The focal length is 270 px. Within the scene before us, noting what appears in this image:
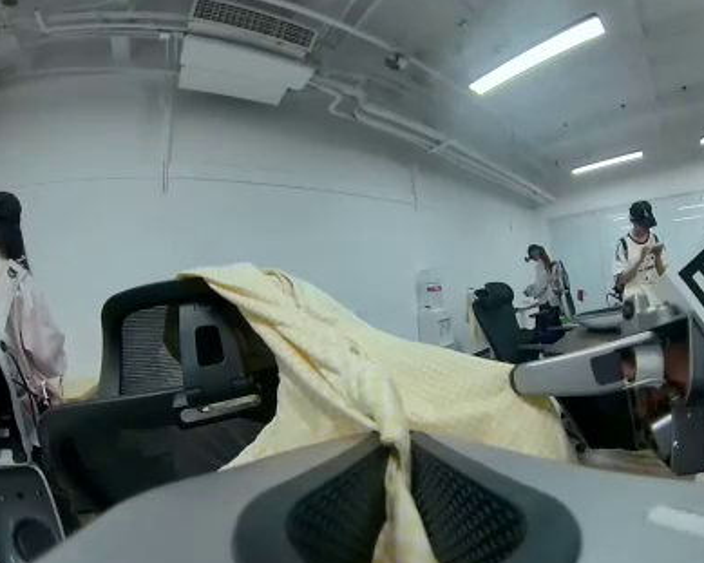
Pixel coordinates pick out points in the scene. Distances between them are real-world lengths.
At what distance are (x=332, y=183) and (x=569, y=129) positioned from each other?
448.6 centimetres

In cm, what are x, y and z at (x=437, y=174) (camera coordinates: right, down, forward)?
(115.1, -151.0, 354.6)

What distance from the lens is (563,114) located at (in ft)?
10.61

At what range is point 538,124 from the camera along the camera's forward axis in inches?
140.20

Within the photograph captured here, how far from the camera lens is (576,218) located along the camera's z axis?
4.37 metres

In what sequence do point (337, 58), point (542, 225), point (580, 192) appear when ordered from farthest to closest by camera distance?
1. point (542, 225)
2. point (580, 192)
3. point (337, 58)

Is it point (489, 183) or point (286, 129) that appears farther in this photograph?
point (489, 183)

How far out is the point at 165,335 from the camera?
30.6cm

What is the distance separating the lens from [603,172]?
382.6cm

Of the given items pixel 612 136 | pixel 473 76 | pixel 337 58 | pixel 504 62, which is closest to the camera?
pixel 504 62

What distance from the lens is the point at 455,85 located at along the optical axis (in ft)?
7.12

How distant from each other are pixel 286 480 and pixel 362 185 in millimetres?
3040

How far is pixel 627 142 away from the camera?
3.26 meters

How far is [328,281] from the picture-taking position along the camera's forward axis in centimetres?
259.3

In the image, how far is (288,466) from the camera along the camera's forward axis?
0.251ft

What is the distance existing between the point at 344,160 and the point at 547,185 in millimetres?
4696

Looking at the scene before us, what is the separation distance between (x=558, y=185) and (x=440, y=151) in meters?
3.75

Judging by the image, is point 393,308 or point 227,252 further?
point 393,308

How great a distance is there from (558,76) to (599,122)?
5.580ft

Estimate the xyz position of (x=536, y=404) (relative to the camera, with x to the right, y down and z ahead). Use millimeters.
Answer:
(129, 88, 155)

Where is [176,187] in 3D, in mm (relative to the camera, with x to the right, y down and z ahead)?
(-1405, -745, 1984)

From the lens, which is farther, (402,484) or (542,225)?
(542,225)

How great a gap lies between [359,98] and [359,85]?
137 millimetres
